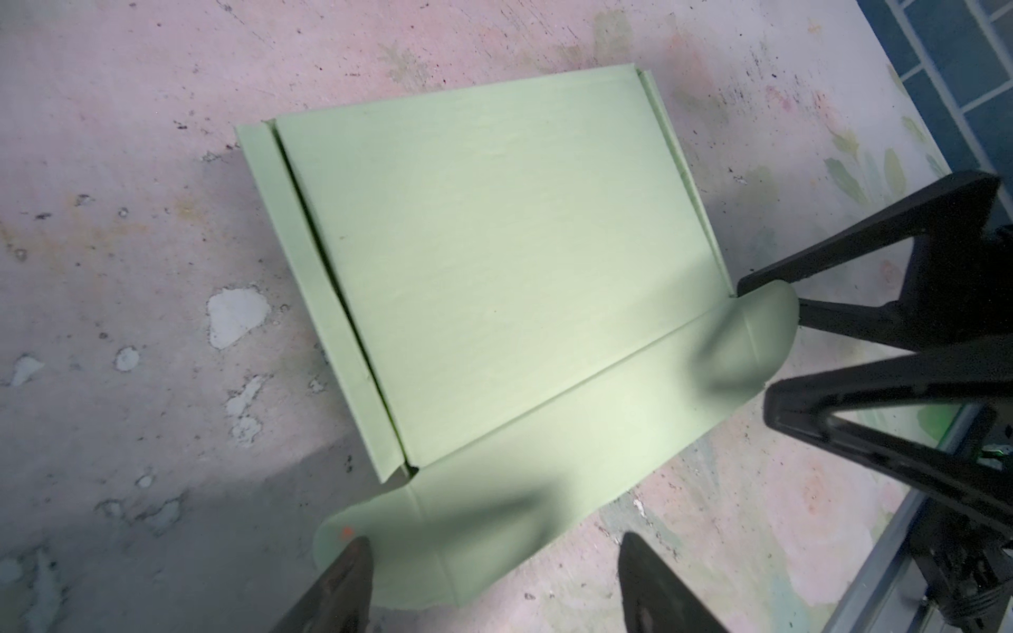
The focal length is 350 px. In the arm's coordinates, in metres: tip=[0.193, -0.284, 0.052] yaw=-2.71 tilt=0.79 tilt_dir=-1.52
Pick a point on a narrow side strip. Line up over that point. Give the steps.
Narrow side strip: at (318, 306)
Spot straight below the gripper: (477, 542)
Offset right in the image ≈ -0.048 m
Offset up in the image ≈ 0.060 m
Image right, in the arm's axes = (cos(yaw), sin(yaw)) = (cos(-2.71), sin(-2.71)) = (-0.908, -0.418)
Image up, in the arm's axes = (-sin(yaw), cos(yaw)) = (0.418, -0.908)
Move = offset right × image right + offset up × image up = -0.048 × (-0.908, -0.418) + 0.060 × (0.418, -0.908) = (0.069, -0.034) m
New position = tip + move = (0.193, -0.284) + (0.069, -0.034) = (0.262, -0.318) m
Distance to move = √(0.069² + (-0.034)²) = 0.077 m
Lined up before the move (within 0.02 m)? 0.077 ≥ 0.02, so no
